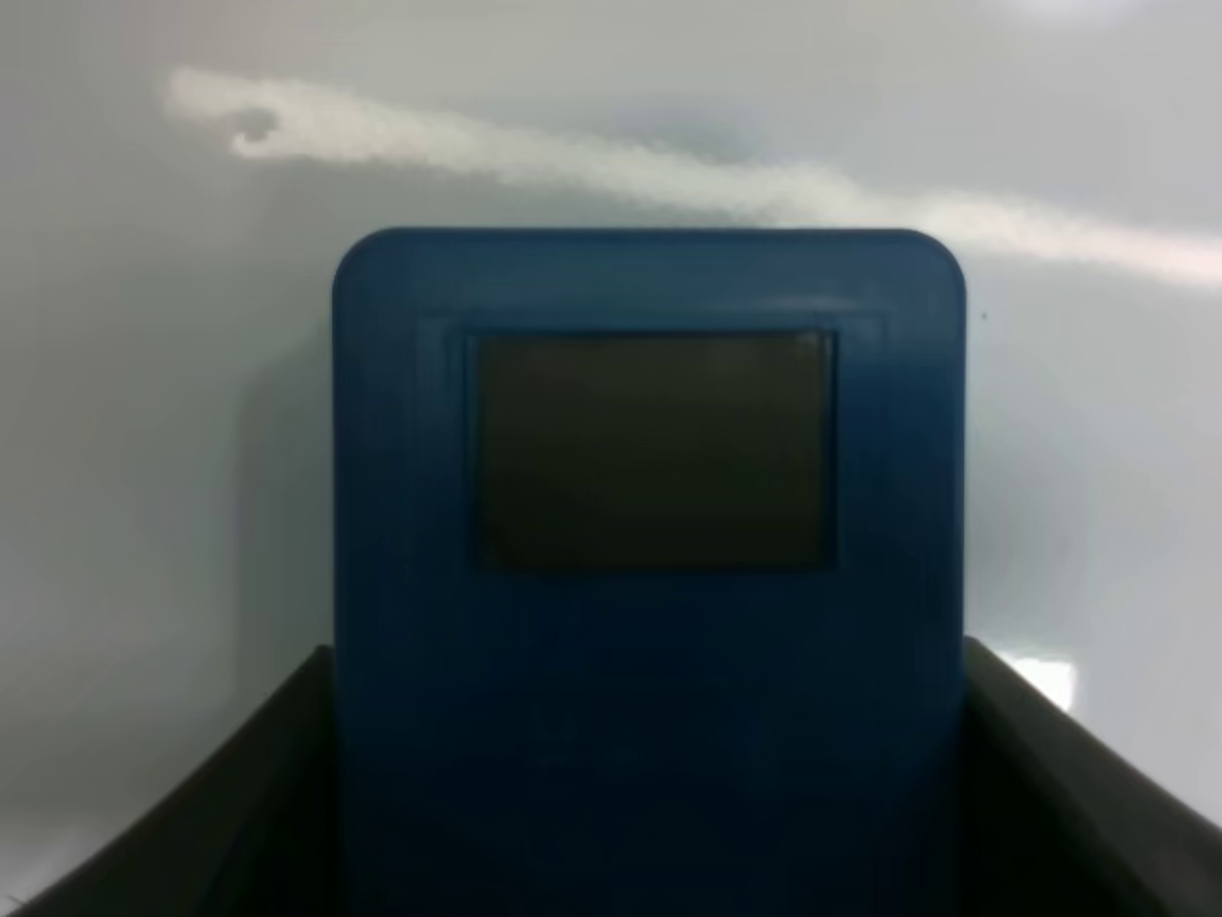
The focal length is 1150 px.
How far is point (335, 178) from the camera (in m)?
0.118
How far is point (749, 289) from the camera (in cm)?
9.5
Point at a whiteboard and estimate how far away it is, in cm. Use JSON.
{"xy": [174, 383], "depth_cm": 11.6}
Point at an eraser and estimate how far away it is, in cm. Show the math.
Pixel: (650, 554)
Edges: (339, 572), (962, 574)
Apparent size = √((962 - 339)² + (574 - 572)²) = 623 px
Real size ≈ 5.2 cm
Distance from the camera = focal length · real size / apparent size = 1150 · 5.2 / 623 = 9.6 cm
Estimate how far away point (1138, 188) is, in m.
0.124
